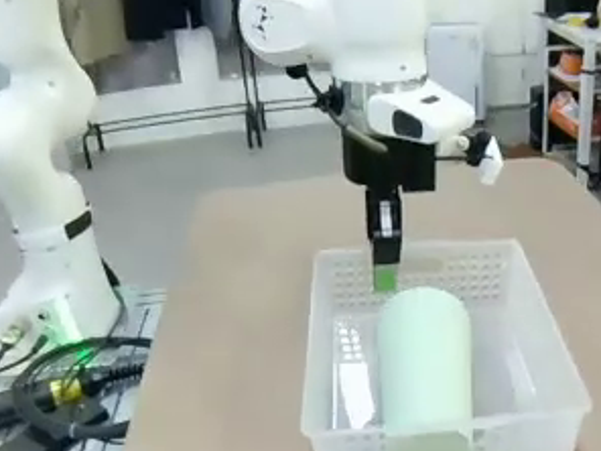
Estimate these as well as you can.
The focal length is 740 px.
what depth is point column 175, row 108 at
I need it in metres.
4.145 metres
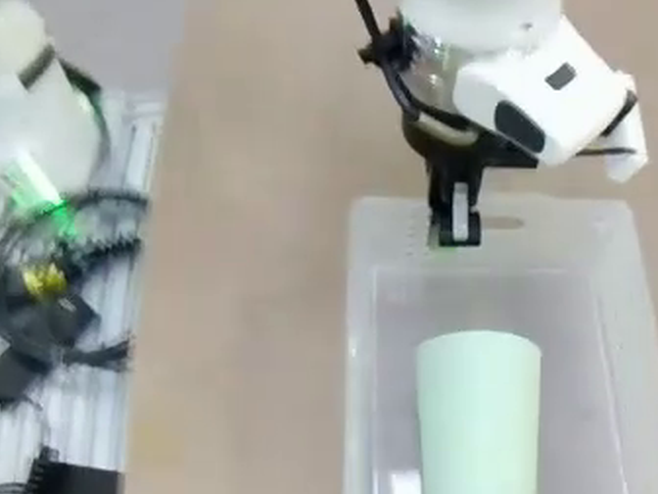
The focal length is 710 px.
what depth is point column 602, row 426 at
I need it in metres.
0.481 metres
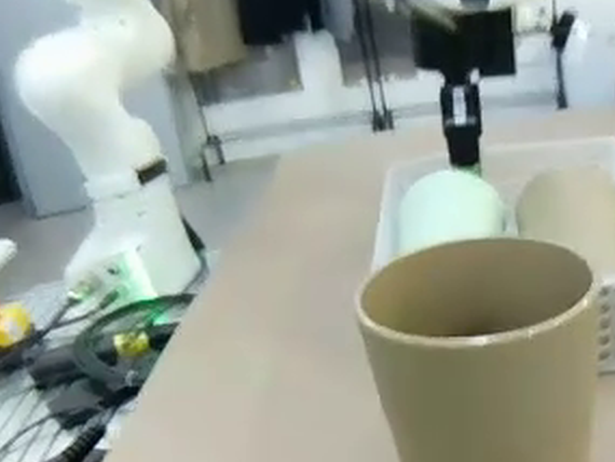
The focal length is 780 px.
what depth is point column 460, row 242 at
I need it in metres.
0.298 metres
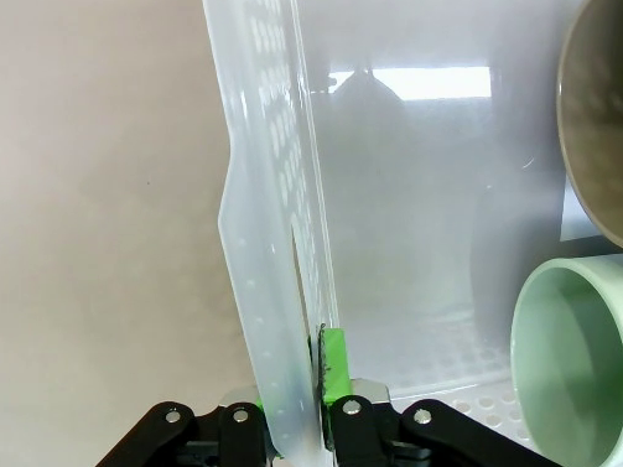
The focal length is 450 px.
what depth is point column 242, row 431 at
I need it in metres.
0.095 metres
